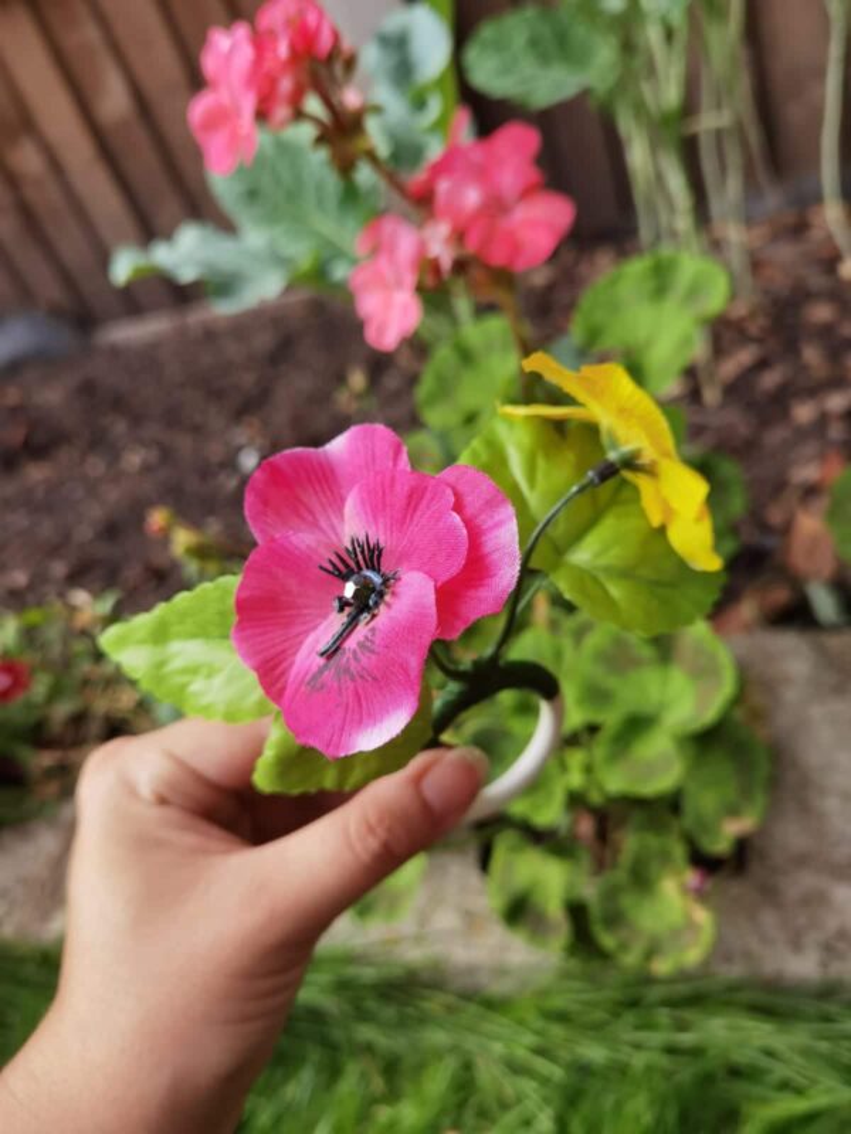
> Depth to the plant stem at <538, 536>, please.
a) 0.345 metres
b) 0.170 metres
a
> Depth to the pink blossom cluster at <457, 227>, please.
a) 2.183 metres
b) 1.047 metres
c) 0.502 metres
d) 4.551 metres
c
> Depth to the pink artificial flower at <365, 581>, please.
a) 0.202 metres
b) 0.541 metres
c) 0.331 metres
c
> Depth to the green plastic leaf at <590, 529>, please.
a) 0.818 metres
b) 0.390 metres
b
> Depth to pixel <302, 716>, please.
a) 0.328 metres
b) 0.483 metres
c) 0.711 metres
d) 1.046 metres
a
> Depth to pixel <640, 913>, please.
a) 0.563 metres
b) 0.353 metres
a
